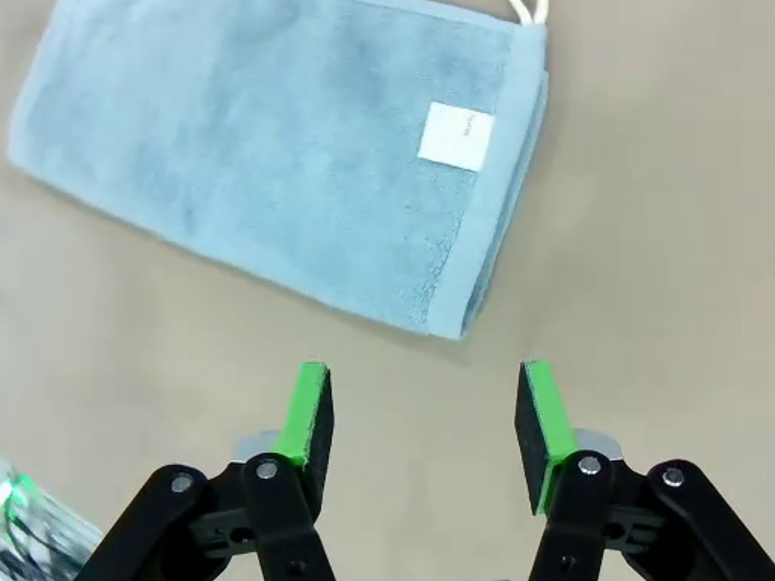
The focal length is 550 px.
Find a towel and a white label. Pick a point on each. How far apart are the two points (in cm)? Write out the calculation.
Towel: at (324, 136), depth ≈ 30.6 cm
White label: at (456, 136), depth ≈ 29.2 cm
Offset across the image ≈ 7.4 cm
Depth offset = 30.6 - 29.2 = 1.4 cm
Distance = sqrt(offset across the image^2 + depth offset^2) = sqrt(7.4^2 + 1.4^2) = 7.5 cm
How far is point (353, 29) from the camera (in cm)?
29.4
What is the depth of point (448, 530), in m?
0.333
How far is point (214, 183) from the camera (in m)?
0.324
